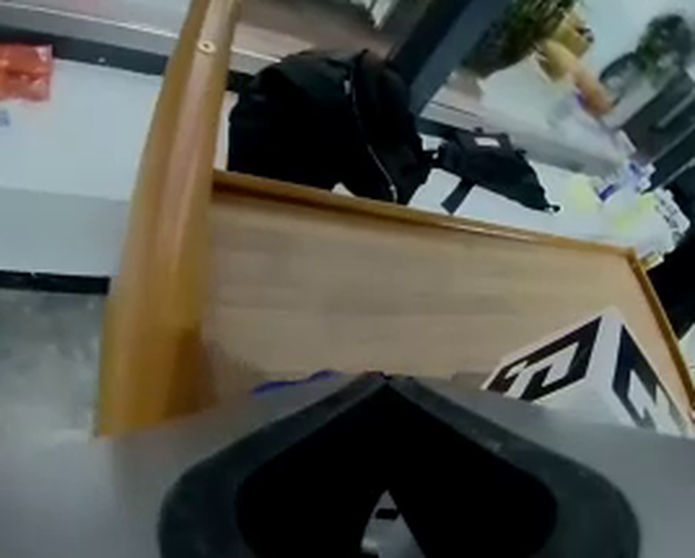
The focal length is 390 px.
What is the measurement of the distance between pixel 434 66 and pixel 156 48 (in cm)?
54.7

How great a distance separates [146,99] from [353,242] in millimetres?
532

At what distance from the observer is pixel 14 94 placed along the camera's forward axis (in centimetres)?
47.7

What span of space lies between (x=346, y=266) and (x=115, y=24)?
2.219ft

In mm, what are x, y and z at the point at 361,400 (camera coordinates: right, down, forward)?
(4, 32, 104)

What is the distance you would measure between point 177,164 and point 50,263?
71.0cm

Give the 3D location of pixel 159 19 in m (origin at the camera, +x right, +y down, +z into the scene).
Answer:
(-0.399, -0.508, 0.646)

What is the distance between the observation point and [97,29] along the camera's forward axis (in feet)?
1.807

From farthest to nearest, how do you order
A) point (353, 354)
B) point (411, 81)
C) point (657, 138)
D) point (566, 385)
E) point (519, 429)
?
point (657, 138)
point (411, 81)
point (353, 354)
point (566, 385)
point (519, 429)

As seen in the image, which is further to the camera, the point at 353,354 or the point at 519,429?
the point at 353,354

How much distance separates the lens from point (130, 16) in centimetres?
61.2

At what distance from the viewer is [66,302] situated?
751mm

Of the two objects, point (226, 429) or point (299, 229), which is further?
point (299, 229)

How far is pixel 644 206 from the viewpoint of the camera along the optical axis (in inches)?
46.42

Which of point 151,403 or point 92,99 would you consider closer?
point 151,403

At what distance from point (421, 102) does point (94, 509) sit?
0.868 m

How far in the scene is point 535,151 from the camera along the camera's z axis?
46.21 inches

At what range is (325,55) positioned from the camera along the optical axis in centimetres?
60.4

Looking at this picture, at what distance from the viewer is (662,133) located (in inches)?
58.72

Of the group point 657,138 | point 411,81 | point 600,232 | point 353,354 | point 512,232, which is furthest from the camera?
point 657,138

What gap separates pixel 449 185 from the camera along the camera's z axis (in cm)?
90.0

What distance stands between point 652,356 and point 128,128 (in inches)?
33.95

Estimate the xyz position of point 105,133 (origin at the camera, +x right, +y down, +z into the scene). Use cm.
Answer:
(-39.0, -21.3, 54.1)
